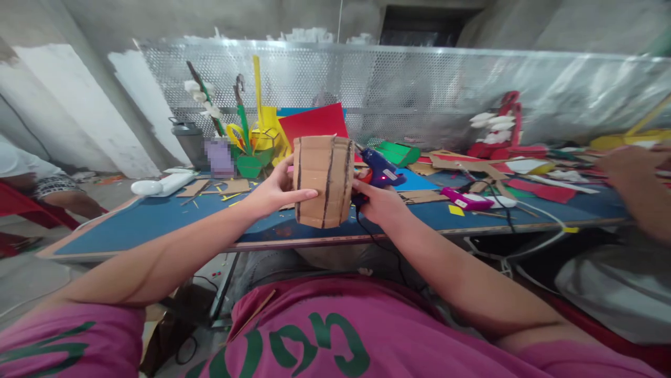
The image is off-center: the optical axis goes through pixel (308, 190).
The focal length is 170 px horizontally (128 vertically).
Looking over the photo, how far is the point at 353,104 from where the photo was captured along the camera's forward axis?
204.1 centimetres

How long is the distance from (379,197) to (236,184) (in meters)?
0.423

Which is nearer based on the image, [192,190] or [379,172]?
[379,172]

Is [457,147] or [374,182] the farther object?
[457,147]

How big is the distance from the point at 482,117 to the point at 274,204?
39.98 inches

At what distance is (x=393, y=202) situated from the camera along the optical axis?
273mm

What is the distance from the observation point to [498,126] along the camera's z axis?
694 mm

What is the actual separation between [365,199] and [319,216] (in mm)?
99

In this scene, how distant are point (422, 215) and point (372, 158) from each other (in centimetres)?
24.9

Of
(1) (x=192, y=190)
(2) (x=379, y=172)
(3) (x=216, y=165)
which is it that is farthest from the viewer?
(3) (x=216, y=165)

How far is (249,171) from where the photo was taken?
546mm

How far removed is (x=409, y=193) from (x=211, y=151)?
0.627 m

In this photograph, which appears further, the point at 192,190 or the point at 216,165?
the point at 216,165

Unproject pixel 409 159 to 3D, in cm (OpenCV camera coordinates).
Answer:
(38.6, -15.9, 64.0)

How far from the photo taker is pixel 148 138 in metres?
1.939

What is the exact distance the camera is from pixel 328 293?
0.289 metres

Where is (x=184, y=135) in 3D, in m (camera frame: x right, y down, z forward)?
(-0.442, -0.261, 0.592)

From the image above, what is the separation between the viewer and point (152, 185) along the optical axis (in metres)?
0.427

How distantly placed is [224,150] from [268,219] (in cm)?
36.9

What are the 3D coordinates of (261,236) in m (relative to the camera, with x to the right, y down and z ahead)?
(-0.091, 0.115, 0.324)

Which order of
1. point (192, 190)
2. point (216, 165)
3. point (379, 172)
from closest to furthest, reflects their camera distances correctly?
1. point (379, 172)
2. point (192, 190)
3. point (216, 165)

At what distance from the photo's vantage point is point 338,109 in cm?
65.2

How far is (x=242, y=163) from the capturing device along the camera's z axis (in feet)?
1.752
